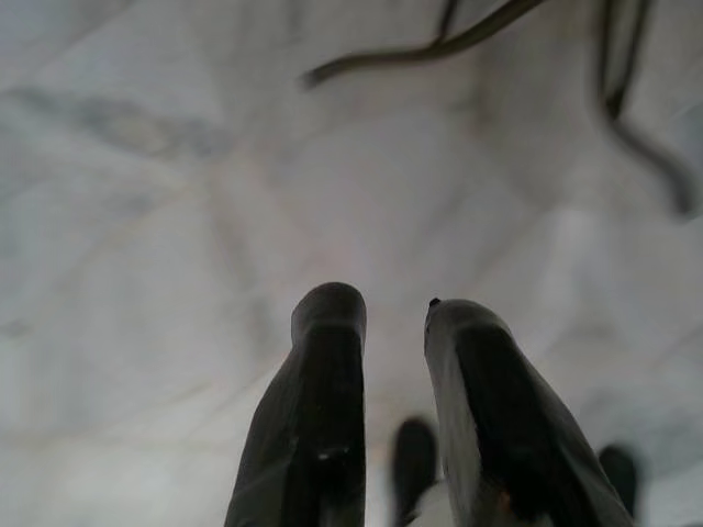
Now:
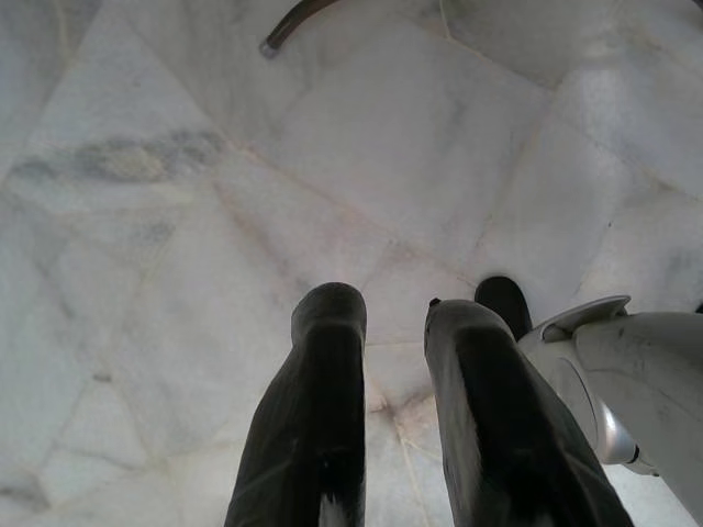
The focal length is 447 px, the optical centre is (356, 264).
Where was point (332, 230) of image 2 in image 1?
[307, 262]
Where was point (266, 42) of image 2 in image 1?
[309, 75]
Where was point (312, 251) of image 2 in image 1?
[281, 276]
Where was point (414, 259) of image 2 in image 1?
[374, 316]
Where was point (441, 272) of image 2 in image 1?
[394, 337]
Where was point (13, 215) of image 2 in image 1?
out of view
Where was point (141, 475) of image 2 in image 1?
[13, 445]
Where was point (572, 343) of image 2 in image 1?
hidden
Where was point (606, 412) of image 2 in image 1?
hidden
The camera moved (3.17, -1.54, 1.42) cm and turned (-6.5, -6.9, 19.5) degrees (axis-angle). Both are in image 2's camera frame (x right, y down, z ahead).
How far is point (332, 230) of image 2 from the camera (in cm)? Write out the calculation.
Match in image 1: (307, 262)
Lens distortion: small
Corrected for the turn = (307, 262) rotated by (6.5, 6.9, -19.5) degrees = (354, 220)
Shift in x = 354 - 332 = 22 px
Pixels from centre = 354 - 356 = -2 px
Depth = (focal length * move right - pixels from centre * move ahead) / shift = (447 * 3.17 - (-2) * 1.42) / 22 = (1416.99 - (-2.84)) / 22 = 1419.83 / 22 = 64.5 cm
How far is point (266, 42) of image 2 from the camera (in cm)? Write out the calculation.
Match in image 1: (309, 75)
Lens distortion: small
Corrected for the turn = (309, 75) rotated by (6.5, 6.9, -19.5) degrees = (289, 35)
Shift in x = 289 - 266 = 23 px
Pixels from centre = 289 - 356 = -67 px
Depth = (focal length * move right - pixels from centre * move ahead) / shift = (447 * 3.17 - (-67) * 1.42) / 23 = (1416.99 - (-95.14)) / 23 = 1512.13 / 23 = 65.7 cm
